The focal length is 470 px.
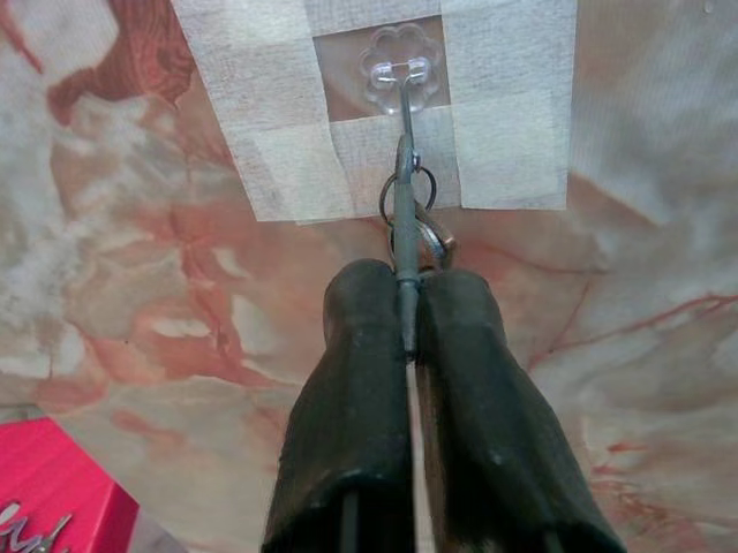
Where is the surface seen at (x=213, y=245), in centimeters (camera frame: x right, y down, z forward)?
(-5.6, -1.0, 16.8)

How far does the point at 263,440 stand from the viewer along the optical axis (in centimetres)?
25.1

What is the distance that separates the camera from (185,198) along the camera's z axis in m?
0.156

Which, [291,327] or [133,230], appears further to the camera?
[291,327]

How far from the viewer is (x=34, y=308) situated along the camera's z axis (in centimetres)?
19.1

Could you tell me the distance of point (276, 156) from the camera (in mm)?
144

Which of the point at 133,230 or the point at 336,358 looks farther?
the point at 133,230

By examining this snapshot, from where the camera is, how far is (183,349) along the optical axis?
0.671ft

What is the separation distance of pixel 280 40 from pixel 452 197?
68 millimetres

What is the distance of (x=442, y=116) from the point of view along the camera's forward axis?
0.438 feet

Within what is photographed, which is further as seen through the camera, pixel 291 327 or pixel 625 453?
pixel 625 453

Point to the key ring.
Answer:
(434, 188)

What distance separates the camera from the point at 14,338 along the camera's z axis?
0.203 m

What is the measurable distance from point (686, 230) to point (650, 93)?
5.4 cm

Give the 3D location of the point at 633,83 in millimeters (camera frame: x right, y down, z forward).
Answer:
(71, -52, 126)

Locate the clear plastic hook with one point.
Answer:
(399,70)

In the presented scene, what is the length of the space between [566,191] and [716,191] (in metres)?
0.047

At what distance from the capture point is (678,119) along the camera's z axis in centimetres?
13.2

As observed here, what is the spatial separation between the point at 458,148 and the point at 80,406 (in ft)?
0.733
